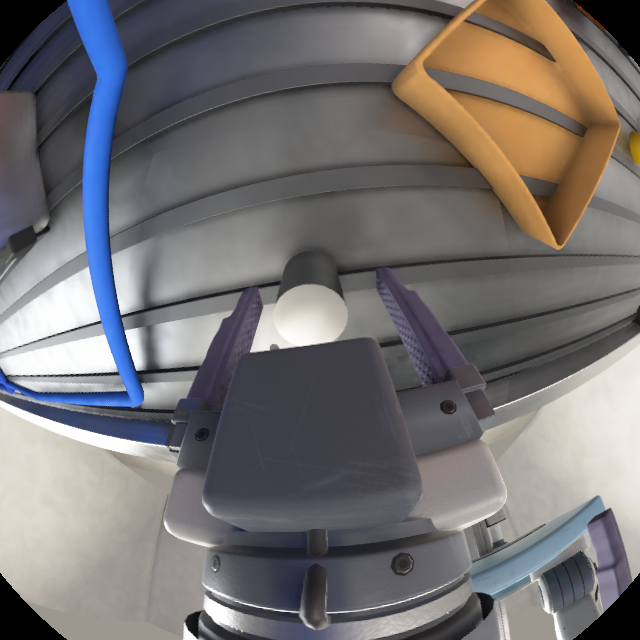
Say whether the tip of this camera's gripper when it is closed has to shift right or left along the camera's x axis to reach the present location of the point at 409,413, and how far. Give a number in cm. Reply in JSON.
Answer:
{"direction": "right", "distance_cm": 2.4}

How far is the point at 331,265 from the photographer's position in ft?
0.568

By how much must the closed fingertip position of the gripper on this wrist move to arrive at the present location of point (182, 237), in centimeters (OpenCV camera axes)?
(-10.9, -4.4, 0.1)

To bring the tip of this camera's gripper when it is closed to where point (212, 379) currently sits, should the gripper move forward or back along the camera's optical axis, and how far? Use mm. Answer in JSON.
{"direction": "back", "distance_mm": 76}

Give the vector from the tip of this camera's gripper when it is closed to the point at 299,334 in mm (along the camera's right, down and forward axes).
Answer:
(-11, 31, -17)

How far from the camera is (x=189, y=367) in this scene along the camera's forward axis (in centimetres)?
24.2

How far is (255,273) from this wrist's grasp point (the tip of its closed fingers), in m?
0.057

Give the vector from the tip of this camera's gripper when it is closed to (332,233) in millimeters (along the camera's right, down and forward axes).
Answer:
(11, -42, 7)

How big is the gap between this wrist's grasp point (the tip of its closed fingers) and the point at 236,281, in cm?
7.2

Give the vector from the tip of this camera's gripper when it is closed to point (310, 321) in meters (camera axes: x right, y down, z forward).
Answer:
(-0.004, 0.023, -0.022)

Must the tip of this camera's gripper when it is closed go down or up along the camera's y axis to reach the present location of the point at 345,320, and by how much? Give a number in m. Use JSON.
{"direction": "down", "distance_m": 0.022}

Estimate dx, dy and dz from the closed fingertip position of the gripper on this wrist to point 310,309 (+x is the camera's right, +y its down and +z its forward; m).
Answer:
(-0.004, 0.016, -0.027)

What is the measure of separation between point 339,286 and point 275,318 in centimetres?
4.4

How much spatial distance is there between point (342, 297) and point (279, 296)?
0.119ft

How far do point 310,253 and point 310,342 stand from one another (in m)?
0.067

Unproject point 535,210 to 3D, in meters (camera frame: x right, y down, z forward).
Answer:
(0.153, -0.078, 0.115)

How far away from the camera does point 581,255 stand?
0.172 metres

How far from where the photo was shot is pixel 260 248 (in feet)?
0.586

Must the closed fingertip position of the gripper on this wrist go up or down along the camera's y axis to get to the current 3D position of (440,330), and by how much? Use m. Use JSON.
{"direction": "down", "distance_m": 0.027}

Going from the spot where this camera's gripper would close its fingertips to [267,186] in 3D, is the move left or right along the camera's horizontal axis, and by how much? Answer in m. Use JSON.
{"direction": "left", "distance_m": 0.034}
